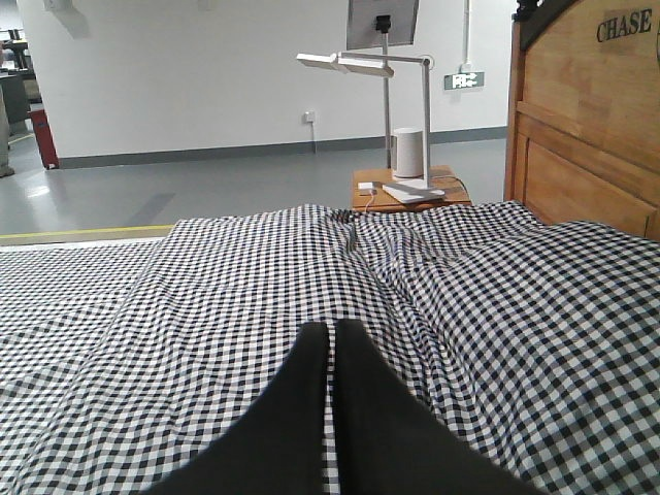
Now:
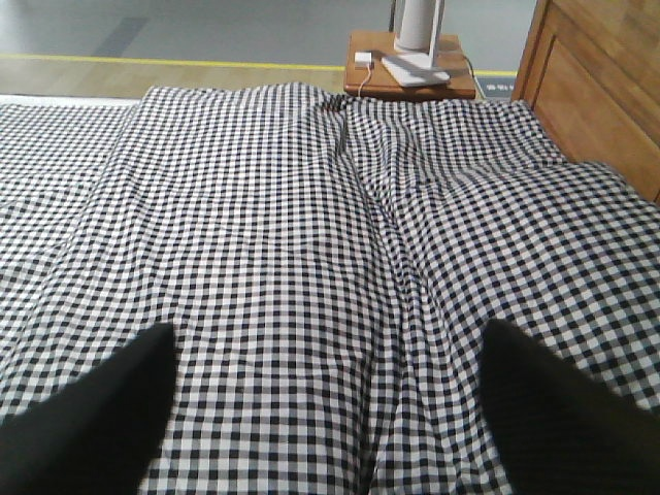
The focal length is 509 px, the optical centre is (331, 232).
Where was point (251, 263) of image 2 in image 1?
[273, 331]
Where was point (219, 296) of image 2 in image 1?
[244, 358]
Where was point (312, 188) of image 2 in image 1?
[327, 272]
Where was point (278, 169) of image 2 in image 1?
[295, 262]
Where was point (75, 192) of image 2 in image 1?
[109, 306]
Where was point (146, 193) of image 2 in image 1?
[176, 292]
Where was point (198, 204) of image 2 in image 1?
[223, 295]
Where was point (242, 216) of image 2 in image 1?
[264, 298]
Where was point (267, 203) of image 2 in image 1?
[286, 287]
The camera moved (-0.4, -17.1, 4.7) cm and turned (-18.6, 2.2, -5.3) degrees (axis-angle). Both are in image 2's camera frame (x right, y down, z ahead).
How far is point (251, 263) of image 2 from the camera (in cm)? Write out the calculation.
Match in image 1: (273, 331)
Lens distortion: small
With the camera's turn undone = (273, 331) rotated by (18.6, -2.2, 5.3) degrees = (252, 158)
Disparity in y = 158 - 263 = -105 px
Pixels from centre = 158 - 232 = -74 px
Depth = (focal length · move down - pixels from centre · move ahead) / disparity = (509 · (-17.1) - (-74) · 4.7) / (-105) = (-8703.9 - (-347.8)) / (-105) = -8356.1 / (-105) = 79.6 cm
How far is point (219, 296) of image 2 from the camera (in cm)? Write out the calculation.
Match in image 1: (244, 358)
Lens distortion: small
With the camera's turn undone = (244, 358) rotated by (18.6, -2.2, 5.3) degrees = (222, 181)
Disparity in y = 181 - 296 = -115 px
Pixels from centre = 181 - 232 = -51 px
Depth = (focal length · move down - pixels from centre · move ahead) / disparity = (509 · (-17.1) - (-51) · 4.7) / (-115) = (-8703.9 - (-239.7)) / (-115) = -8464.2 / (-115) = 73.6 cm
